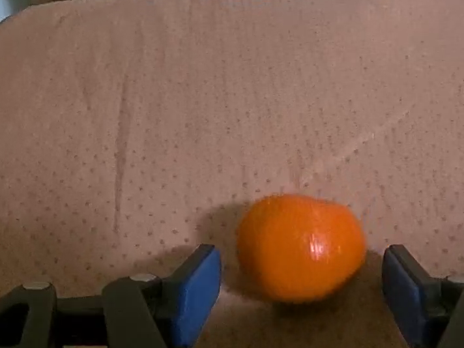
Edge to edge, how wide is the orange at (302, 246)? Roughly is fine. It measures about 4 cm.
